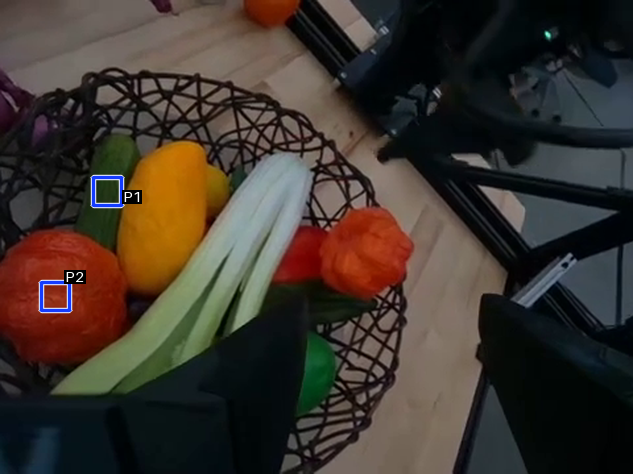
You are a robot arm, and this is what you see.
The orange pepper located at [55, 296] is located 21.0 centimeters from the end effector's fingertips.
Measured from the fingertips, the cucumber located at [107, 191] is 28.6 centimeters away.
